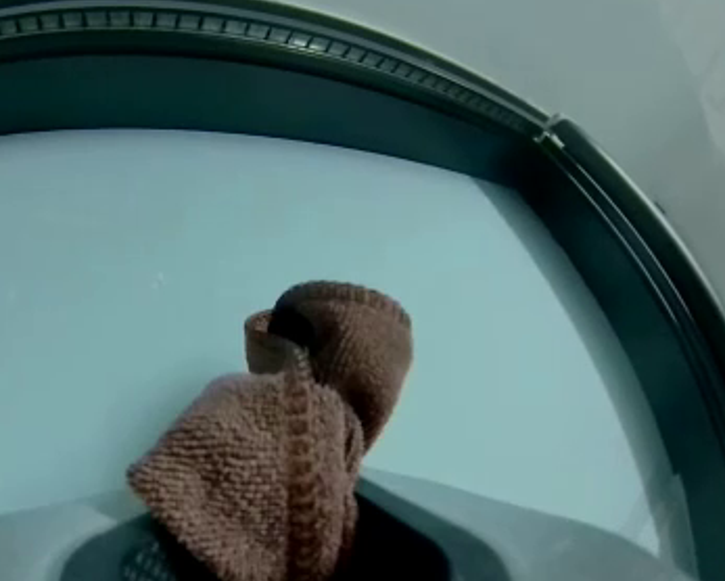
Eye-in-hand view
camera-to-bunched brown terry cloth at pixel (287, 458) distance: 5.9 centimeters
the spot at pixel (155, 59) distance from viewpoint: 15.4 centimeters
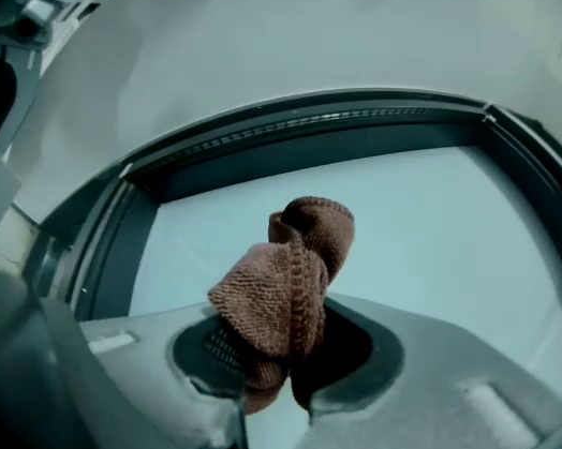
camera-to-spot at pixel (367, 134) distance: 20.6 centimeters
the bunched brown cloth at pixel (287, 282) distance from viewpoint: 6.5 centimeters
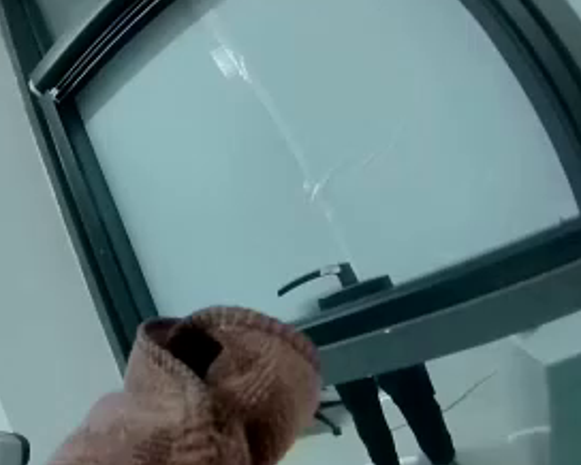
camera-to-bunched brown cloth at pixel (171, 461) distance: 5.1 centimeters
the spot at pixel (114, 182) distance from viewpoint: 70.2 centimeters
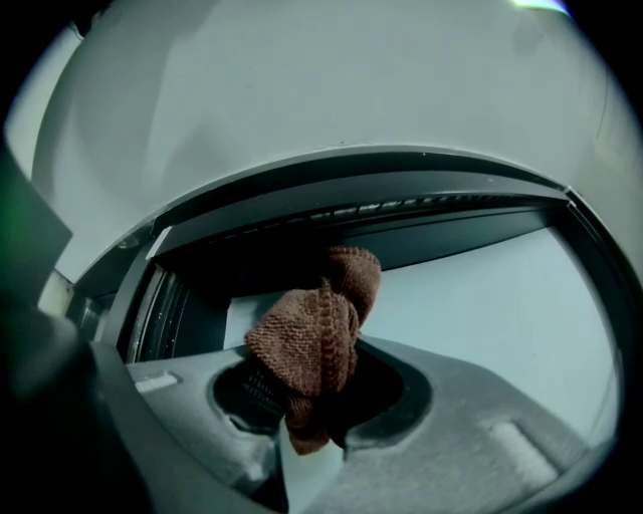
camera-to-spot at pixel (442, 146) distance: 13.3 centimeters
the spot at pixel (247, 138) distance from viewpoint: 12.3 centimeters
